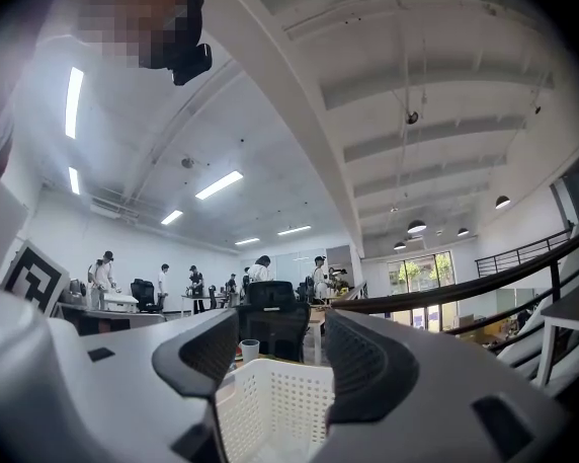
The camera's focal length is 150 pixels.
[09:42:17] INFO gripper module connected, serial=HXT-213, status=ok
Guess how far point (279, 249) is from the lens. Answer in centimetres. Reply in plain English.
Depth: 623 cm.
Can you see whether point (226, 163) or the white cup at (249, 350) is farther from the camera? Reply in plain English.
That's point (226, 163).
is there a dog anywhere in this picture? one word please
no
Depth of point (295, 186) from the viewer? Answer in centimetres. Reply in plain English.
That's 409 cm.
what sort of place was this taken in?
it's a big indoor workspace with white walls, a high ceiling and several people standing around.
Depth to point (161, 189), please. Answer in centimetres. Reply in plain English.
About 356 cm from the camera.
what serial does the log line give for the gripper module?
HXT-213
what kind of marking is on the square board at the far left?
a black and white blocky marker pattern
